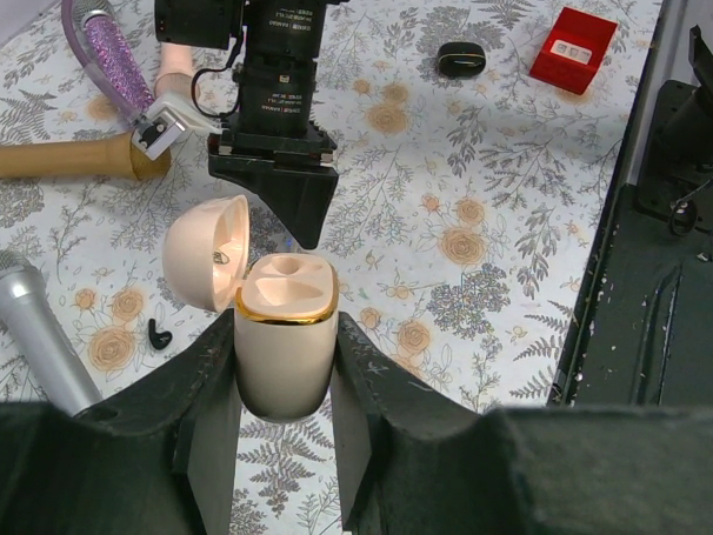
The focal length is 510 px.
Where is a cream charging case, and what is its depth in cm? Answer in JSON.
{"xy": [286, 352], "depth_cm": 10.4}
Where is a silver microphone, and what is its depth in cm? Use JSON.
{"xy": [32, 325], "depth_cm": 39.8}
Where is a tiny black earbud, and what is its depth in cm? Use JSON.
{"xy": [159, 339], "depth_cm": 42.0}
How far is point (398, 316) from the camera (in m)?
0.438
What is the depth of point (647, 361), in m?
0.415
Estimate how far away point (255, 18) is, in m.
0.347
